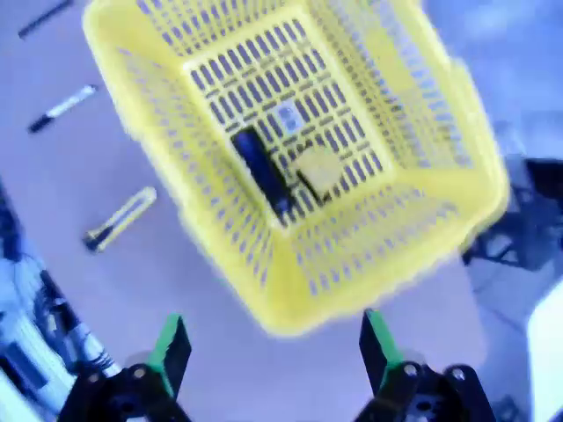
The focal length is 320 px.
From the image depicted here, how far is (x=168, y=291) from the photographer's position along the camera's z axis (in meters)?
0.40

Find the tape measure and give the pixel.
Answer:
[317, 170]

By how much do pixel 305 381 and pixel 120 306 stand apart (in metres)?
0.29

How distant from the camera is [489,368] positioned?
4.816 ft

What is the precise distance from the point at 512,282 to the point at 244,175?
1.68 meters

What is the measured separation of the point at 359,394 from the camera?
1.457ft

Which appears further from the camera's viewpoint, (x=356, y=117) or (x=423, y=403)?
(x=356, y=117)

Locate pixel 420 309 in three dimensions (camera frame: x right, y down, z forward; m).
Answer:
(0.216, 0.132, 0.434)

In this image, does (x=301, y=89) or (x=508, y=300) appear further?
(x=508, y=300)

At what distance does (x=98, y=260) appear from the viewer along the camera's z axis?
0.39m

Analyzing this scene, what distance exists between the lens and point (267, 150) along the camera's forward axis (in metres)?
0.34

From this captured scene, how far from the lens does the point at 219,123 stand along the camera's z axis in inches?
13.27

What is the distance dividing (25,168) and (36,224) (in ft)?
0.28

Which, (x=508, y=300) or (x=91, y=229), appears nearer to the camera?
(x=91, y=229)

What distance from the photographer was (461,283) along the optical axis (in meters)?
0.42

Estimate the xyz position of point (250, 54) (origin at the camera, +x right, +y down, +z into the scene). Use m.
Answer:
(-0.028, -0.186, 0.324)

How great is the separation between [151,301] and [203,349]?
0.10 metres

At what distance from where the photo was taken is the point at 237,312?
0.41 metres
